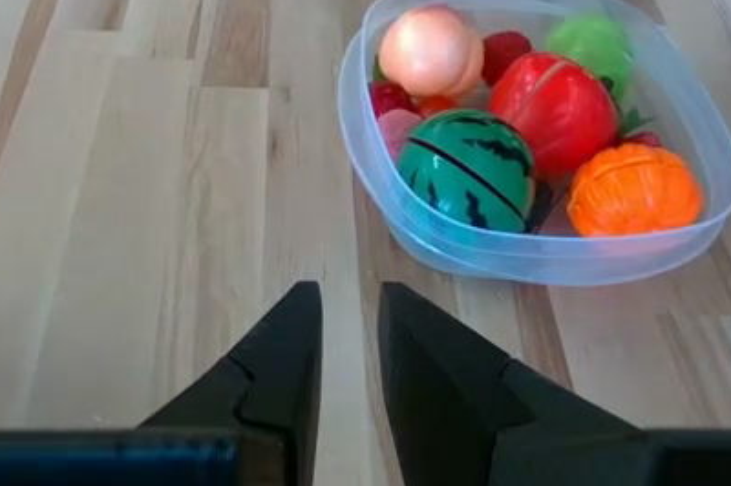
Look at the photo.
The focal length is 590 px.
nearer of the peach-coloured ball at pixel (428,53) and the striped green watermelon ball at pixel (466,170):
The striped green watermelon ball
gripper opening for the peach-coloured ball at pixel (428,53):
5.2 cm
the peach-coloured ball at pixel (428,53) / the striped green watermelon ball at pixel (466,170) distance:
7.7 cm
